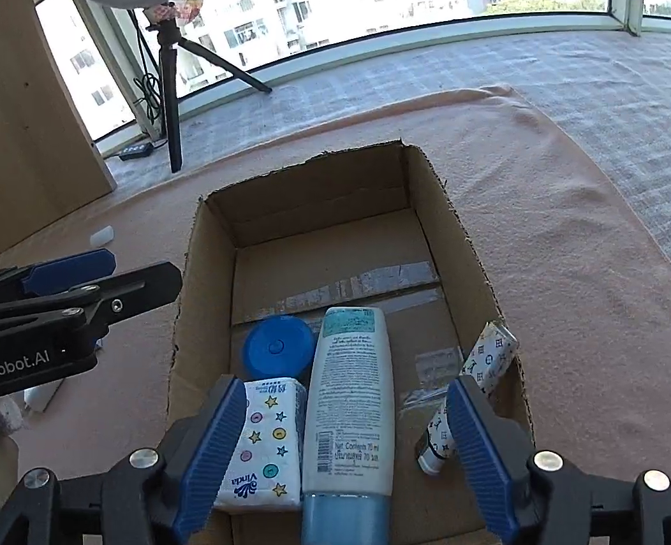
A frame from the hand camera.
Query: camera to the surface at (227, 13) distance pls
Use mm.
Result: roughly 493 mm
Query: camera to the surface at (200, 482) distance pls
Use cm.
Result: roughly 7.3 cm
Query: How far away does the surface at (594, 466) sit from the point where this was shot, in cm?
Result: roughly 16.7 cm
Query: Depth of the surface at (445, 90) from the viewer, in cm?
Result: roughly 44.0 cm
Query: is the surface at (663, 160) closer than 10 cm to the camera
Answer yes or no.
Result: no
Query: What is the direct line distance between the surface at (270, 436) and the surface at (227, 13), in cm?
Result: roughly 58.6 cm
